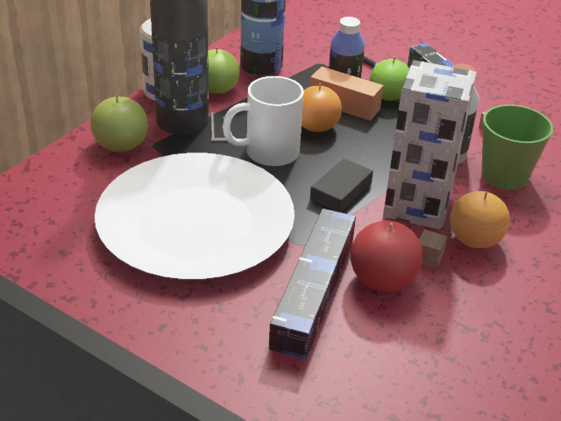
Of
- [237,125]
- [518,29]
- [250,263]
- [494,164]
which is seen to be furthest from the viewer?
[518,29]

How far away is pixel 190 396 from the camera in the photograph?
0.669 m

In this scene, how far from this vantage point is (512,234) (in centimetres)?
111.3

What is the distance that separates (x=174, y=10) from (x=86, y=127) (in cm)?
23.3

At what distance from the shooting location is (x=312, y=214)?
1127mm

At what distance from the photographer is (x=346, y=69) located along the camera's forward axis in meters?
1.335

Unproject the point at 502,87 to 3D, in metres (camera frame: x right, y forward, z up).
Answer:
(0.351, 1.394, 0.195)

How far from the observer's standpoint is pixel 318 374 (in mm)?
922

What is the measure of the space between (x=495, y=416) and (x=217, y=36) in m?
1.145

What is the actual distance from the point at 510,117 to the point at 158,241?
1.658ft

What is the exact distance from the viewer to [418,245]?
0.995m

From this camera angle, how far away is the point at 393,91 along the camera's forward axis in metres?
1.314

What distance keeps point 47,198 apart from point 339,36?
0.495 m

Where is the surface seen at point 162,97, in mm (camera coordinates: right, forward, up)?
(-164, 1225, 157)

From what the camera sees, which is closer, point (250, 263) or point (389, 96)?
point (250, 263)

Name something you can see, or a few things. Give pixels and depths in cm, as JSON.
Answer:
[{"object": "block", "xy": [351, 92], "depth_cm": 129.1}, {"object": "cube", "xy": [432, 247], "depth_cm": 104.3}]

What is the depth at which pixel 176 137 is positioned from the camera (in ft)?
4.096

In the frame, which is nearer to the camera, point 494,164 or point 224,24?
point 494,164
